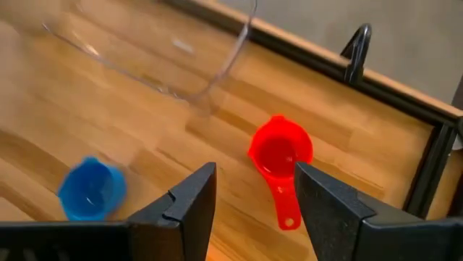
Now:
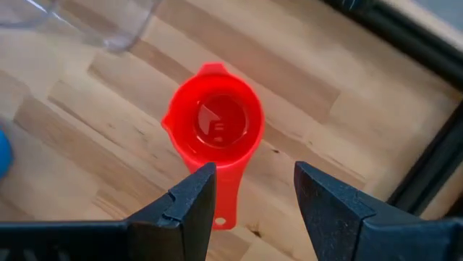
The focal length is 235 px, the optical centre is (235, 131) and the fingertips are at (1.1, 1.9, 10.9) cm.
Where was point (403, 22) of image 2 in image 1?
[383, 87]
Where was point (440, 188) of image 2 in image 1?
[436, 188]
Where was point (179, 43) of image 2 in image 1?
[246, 109]
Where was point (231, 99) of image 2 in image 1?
[283, 140]
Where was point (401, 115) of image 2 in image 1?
[397, 142]
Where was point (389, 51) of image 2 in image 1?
[379, 104]
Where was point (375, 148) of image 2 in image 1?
[385, 165]
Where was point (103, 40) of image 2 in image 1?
[193, 107]
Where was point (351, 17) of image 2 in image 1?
[351, 87]
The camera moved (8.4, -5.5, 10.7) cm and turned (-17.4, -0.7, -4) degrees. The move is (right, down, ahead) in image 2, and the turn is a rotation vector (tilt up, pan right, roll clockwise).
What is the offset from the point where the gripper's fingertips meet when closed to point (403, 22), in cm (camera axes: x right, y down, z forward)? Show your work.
Match in image 1: (383, 87)
Lens distortion: small
Corrected for the turn = (383, 87) rotated by (17.4, 0.7, 4) degrees = (409, 18)
Parallax in x = 409 - 403 = 6 px, too small to triangulate
Estimated depth ~ 20.5 cm
Right of the camera ~ 14.8 cm
Down from the camera ~ -9.6 cm
Offset = (right, down, depth) - fingertips = (14.8, -9.6, 20.5) - (1.1, 1.9, 10.9) = (13.7, -11.5, 9.6) cm
Is that point where the fingertips would close? no
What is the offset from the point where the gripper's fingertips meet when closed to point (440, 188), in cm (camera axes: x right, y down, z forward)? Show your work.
Match in image 1: (436, 188)
Lens distortion: small
Corrected for the turn = (436, 188) rotated by (17.4, 0.7, 4) degrees = (432, 129)
Parallax in y = 129 - 188 = -59 px
Pixels from centre = 129 - 131 = -2 px
Depth = (focal length * move down - pixels from centre * move ahead) / parallax = (235 * (-5.5) - (-2) * 10.7) / (-59) = (-1292.5 - (-21.4)) / (-59) = -1271.1 / (-59) = 21.5 cm
Right of the camera ~ 19.0 cm
Down from the camera ~ 5.2 cm
Offset = (right, down, depth) - fingertips = (19.0, 5.2, 21.5) - (1.1, 1.9, 10.9) = (17.9, 3.3, 10.6) cm
Is that point where the fingertips would close? no
